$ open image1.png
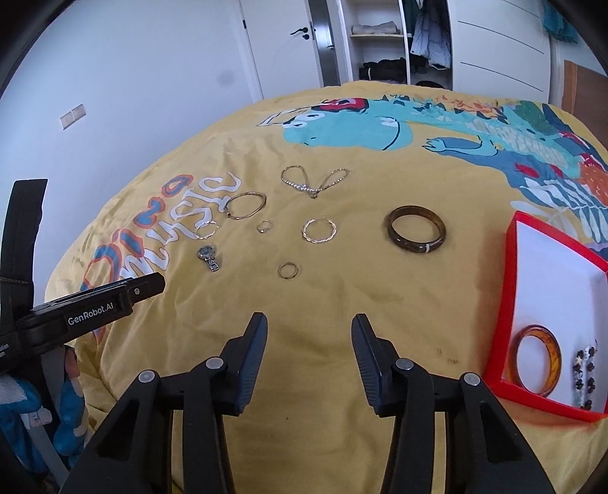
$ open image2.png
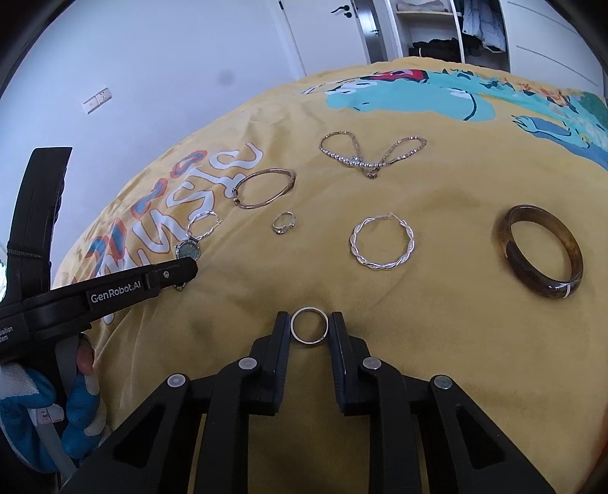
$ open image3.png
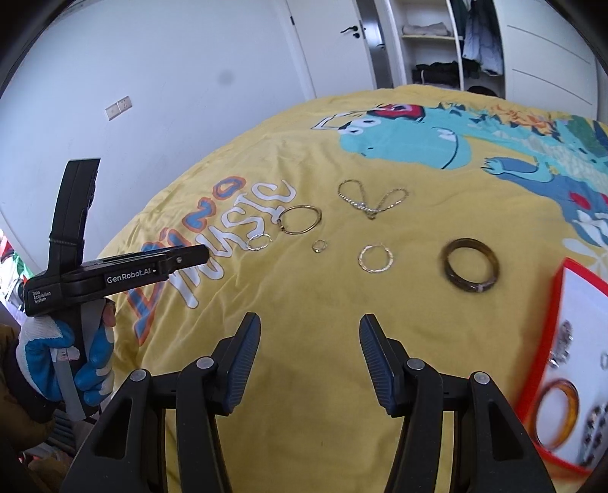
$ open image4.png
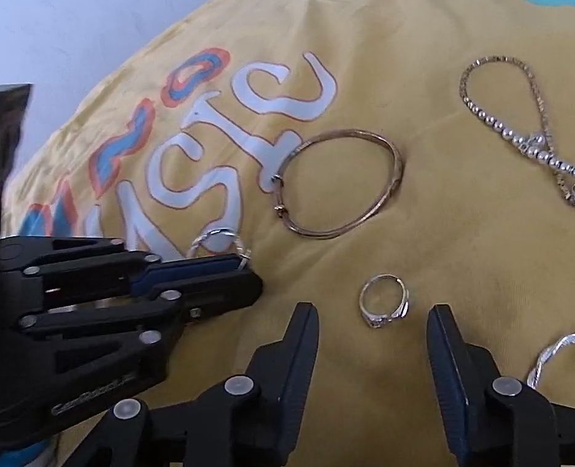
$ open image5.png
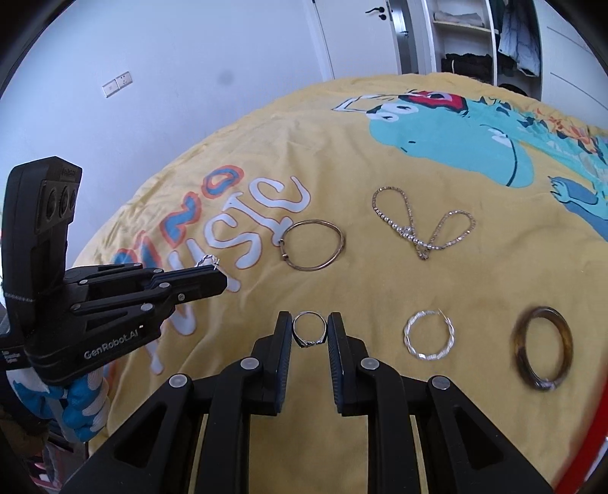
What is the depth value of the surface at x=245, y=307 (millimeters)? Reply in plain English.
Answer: Relative to the camera, the surface at x=245, y=307 sits at a depth of 203mm.
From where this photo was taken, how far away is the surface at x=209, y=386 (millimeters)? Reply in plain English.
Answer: The surface at x=209, y=386 has a depth from the camera of 68mm.
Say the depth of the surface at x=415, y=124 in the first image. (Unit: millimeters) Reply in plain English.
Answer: Measured from the camera, the surface at x=415, y=124 in the first image is 472mm away.
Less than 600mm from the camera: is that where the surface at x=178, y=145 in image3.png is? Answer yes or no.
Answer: no
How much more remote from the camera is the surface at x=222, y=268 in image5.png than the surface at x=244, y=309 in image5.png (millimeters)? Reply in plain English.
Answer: Along the optical axis, the surface at x=222, y=268 in image5.png is offset behind the surface at x=244, y=309 in image5.png by 34mm.
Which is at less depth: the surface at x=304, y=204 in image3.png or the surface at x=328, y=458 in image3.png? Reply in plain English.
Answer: Measured from the camera, the closer of the surface at x=304, y=204 in image3.png and the surface at x=328, y=458 in image3.png is the surface at x=328, y=458 in image3.png.
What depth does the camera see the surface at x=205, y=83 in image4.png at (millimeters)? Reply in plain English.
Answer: The surface at x=205, y=83 in image4.png has a depth from the camera of 305mm.
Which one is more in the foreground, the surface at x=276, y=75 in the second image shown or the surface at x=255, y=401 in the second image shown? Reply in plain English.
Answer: Of the surface at x=276, y=75 in the second image shown and the surface at x=255, y=401 in the second image shown, nearest the camera position is the surface at x=255, y=401 in the second image shown.
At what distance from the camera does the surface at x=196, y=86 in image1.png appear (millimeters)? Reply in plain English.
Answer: Looking through the camera, the surface at x=196, y=86 in image1.png is about 1350mm away.
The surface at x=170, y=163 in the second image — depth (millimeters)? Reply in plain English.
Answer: From where the picture was taken, the surface at x=170, y=163 in the second image is about 427mm away.
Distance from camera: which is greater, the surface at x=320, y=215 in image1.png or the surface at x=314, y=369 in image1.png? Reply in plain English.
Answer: Out of the surface at x=320, y=215 in image1.png and the surface at x=314, y=369 in image1.png, the one further from the camera is the surface at x=320, y=215 in image1.png.
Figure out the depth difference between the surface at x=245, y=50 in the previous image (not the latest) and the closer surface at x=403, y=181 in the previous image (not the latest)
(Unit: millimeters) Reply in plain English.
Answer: From the camera, the surface at x=245, y=50 in the previous image (not the latest) is more distant than the surface at x=403, y=181 in the previous image (not the latest) by 157mm.
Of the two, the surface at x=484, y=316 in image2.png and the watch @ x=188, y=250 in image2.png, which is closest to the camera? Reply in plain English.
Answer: Out of the surface at x=484, y=316 in image2.png and the watch @ x=188, y=250 in image2.png, closest to the camera is the surface at x=484, y=316 in image2.png.
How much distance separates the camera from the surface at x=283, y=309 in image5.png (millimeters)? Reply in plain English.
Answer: Measured from the camera, the surface at x=283, y=309 in image5.png is 198mm away.
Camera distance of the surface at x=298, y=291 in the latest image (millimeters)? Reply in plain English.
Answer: From where the picture was taken, the surface at x=298, y=291 in the latest image is about 208mm away.
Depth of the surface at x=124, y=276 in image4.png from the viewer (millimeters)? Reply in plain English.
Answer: The distance from the camera to the surface at x=124, y=276 in image4.png comes out to 170mm.
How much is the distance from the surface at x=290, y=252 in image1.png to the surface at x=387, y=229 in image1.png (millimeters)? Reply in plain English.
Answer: Measured in 3D, the distance from the surface at x=290, y=252 in image1.png to the surface at x=387, y=229 in image1.png is 115mm.
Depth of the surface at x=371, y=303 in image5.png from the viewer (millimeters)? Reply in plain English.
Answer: The picture puts the surface at x=371, y=303 in image5.png at a depth of 183mm.
